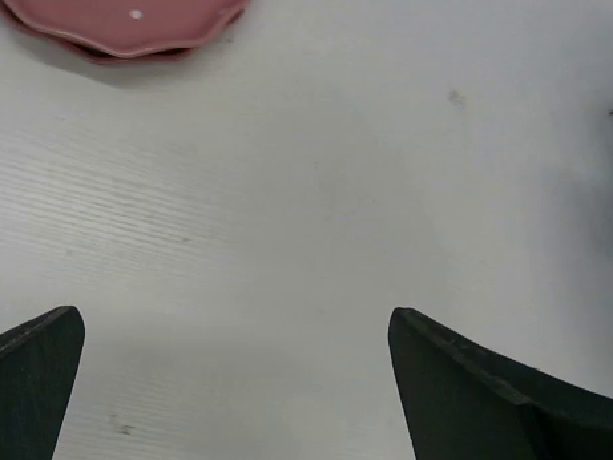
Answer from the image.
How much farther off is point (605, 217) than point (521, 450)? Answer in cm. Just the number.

41.4

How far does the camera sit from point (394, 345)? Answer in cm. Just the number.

14.8

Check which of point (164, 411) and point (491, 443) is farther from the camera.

point (164, 411)

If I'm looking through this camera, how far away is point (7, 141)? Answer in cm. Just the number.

30.5

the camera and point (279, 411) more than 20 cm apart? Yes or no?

yes

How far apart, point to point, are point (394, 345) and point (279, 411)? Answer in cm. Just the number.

23.7

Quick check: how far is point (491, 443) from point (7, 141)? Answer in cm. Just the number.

31.8

